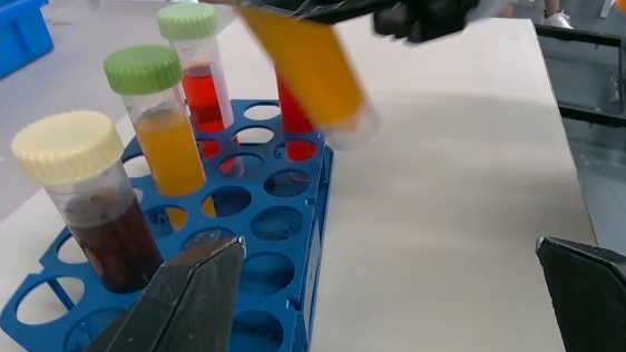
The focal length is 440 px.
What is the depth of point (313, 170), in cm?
26.1
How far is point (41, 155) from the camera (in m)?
0.146
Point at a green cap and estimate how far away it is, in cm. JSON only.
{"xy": [142, 69], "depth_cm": 19.8}
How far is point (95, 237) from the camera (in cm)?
17.1
